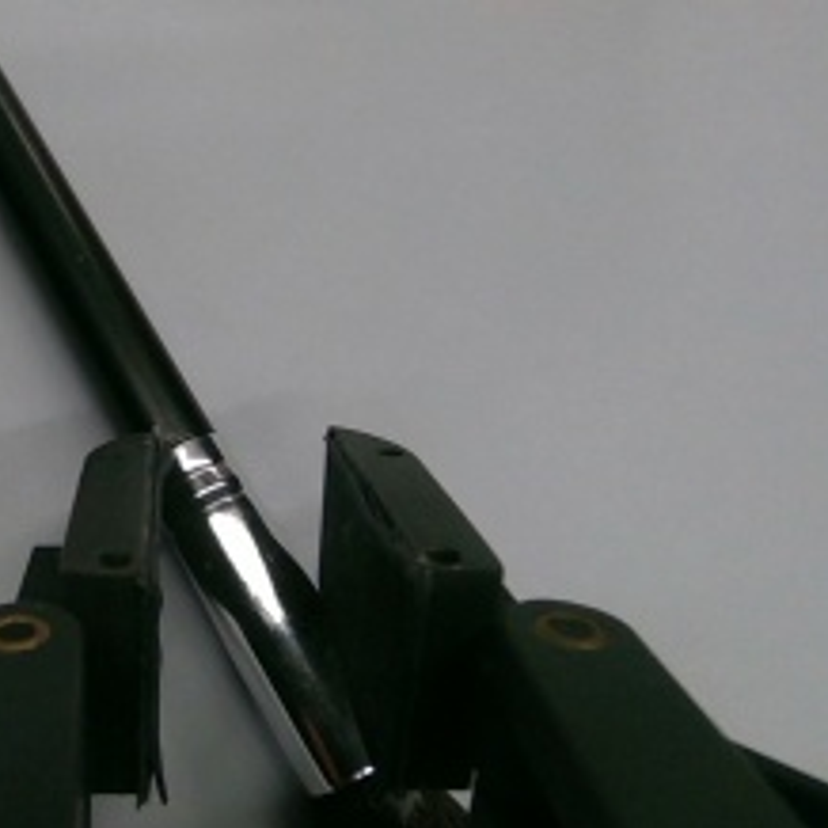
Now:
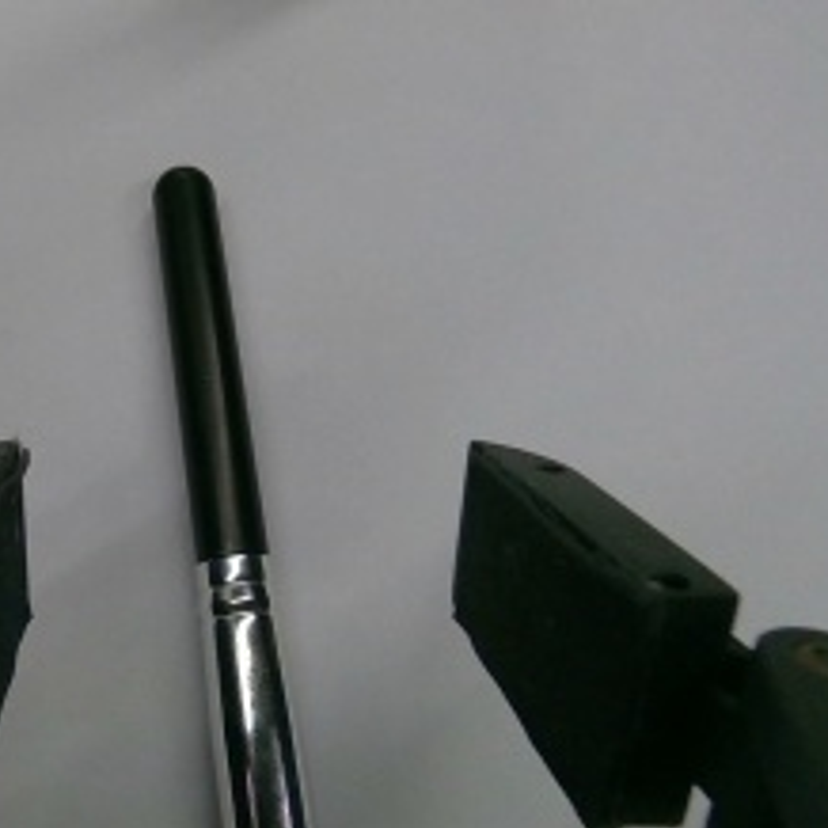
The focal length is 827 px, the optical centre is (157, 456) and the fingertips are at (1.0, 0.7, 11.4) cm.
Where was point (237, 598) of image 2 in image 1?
[208, 486]
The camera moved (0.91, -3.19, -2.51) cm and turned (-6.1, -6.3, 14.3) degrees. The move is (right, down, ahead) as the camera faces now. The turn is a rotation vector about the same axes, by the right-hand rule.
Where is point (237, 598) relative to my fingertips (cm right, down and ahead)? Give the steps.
In image 1: (208, 486)
Lens distortion: small
Without the rotation = (208, 486) rotated by (6.1, 6.3, -14.3) degrees = (295, 373)
Parallax in y = 373 − 598 = -225 px
Pixels from centre = 373 − 456 = -83 px
Depth = (focal length × move down − pixels from centre × move ahead) / parallax = (827 × (-3.19) − (-83) × (-2.51)) / (-225) = (-2638.13 − 208.33) / (-225) = -2846.46 / (-225) = 12.7 cm
Right of the camera = (x − centre x) × depth / focal length = (237 − 157) × 12.7 / 827 = 1.2 cm
Down from the camera = (y − centre y) × depth / focal length = (598 − 456) × 12.7 / 827 = 2.2 cm
Offset = (right, down, depth) − fingertips = (1.2, 2.2, 12.7) − (1.0, 0.7, 11.4) = (0.2, 1.5, 1.3) cm
Is that point where the fingertips would close? maybe
